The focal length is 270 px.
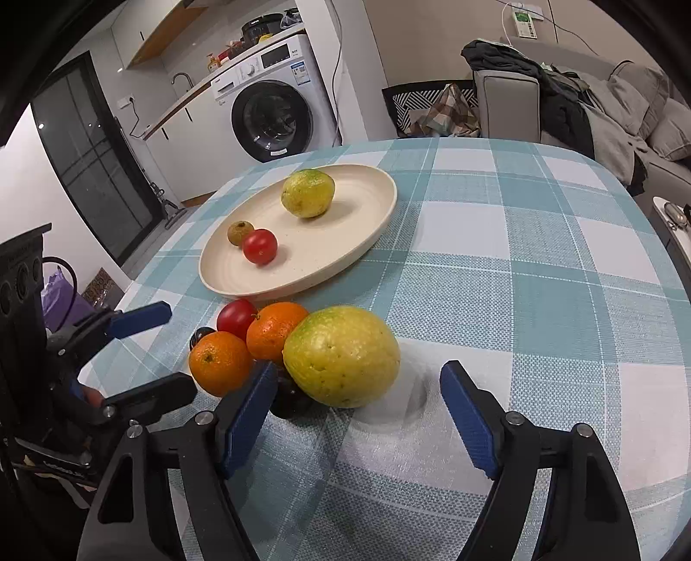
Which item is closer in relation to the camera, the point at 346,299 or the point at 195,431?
the point at 195,431

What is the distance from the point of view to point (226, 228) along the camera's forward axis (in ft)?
0.867

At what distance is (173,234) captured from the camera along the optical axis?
15.11 inches

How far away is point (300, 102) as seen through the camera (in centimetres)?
89.1

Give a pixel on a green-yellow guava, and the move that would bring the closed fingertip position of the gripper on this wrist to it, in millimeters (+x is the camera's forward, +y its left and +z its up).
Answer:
(341, 356), offset (-29, 7, 15)

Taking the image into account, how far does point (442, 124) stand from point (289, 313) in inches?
55.16

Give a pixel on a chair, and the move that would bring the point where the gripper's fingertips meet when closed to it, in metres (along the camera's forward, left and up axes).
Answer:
(436, 108), offset (0.968, -0.415, 1.052)

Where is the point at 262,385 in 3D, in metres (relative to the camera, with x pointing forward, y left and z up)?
(0.098, 0.039, -0.035)

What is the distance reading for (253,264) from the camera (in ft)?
0.760

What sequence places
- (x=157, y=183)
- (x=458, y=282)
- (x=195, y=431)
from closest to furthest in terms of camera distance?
1. (x=195, y=431)
2. (x=458, y=282)
3. (x=157, y=183)

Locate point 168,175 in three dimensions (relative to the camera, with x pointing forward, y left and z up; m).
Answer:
(1.670, 1.642, 1.073)

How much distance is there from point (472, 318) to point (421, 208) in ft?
0.408

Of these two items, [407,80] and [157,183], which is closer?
[407,80]

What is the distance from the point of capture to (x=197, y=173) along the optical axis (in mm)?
1577

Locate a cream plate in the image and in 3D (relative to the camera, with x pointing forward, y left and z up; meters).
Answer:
[372,216], at (0.225, -0.012, 0.073)

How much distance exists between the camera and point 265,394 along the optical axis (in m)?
0.101

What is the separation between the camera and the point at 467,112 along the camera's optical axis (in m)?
1.071

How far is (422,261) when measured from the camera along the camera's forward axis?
18.4cm

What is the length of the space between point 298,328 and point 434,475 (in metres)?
0.092

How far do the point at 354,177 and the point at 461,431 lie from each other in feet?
0.848
